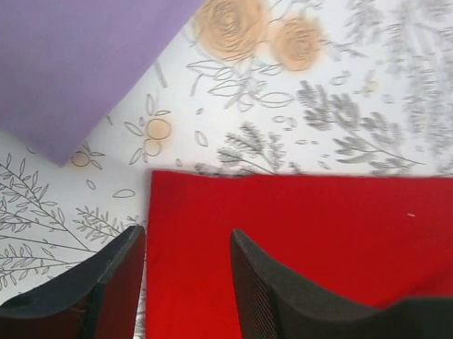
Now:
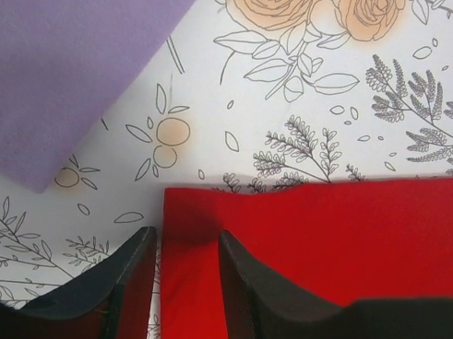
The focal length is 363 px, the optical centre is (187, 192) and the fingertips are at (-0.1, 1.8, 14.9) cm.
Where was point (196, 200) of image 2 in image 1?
[176, 182]
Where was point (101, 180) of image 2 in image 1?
[105, 162]
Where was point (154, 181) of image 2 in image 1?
[144, 166]
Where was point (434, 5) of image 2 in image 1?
[343, 48]
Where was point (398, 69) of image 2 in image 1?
[321, 91]
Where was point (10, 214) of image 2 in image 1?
[37, 184]
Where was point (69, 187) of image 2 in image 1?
[81, 166]
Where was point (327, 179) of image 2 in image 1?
[275, 172]
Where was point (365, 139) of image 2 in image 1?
[302, 142]
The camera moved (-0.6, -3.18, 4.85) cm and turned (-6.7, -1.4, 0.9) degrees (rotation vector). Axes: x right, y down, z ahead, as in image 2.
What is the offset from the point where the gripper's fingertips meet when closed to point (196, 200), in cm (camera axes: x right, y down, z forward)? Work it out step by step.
Match in image 1: (176, 182)
Lens distortion: small
Corrected for the turn = (176, 182) rotated by (6.7, 1.4, -0.9) degrees = (184, 139)
Disparity in y = 139 - 200 = -61 px
Pixels from centre = 139 - 192 = -53 px
Depth = (focal length * move down - pixels from centre * move ahead) / disparity = (363 * (-3.18) - (-53) * 4.85) / (-61) = (-1154.34 - (-257.05)) / (-61) = -897.29 / (-61) = 14.7 cm
Right of the camera = (x - centre x) * depth / focal length = (196 - 187) * 14.7 / 363 = 0.4 cm
Down from the camera = (y - centre y) * depth / focal length = (200 - 192) * 14.7 / 363 = 0.3 cm
Offset = (right, down, depth) - fingertips = (0.4, 0.3, 14.7) - (-0.1, 1.8, 14.9) = (0.5, -1.5, -0.2) cm
Would closing now pinch that exact spot? maybe
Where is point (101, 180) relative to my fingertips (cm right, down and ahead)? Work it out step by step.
Match in image 1: (105, 162)
Lens distortion: small
Corrected for the turn = (105, 162) rotated by (6.7, 1.4, -0.9) degrees = (112, 120)
Disparity in y = 120 - 180 = -60 px
Pixels from centre = 120 - 192 = -72 px
Depth = (focal length * move down - pixels from centre * move ahead) / disparity = (363 * (-3.18) - (-72) * 4.85) / (-60) = (-1154.34 - (-349.2)) / (-60) = -805.14 / (-60) = 13.4 cm
Right of the camera = (x - centre x) * depth / focal length = (101 - 187) * 13.4 / 363 = -3.2 cm
Down from the camera = (y - centre y) * depth / focal length = (180 - 192) * 13.4 / 363 = -0.4 cm
Offset = (right, down, depth) - fingertips = (-3.2, -0.4, 13.4) - (-0.1, 1.8, 14.9) = (-3.1, -2.2, -1.5) cm
Would closing now pinch that exact spot? no
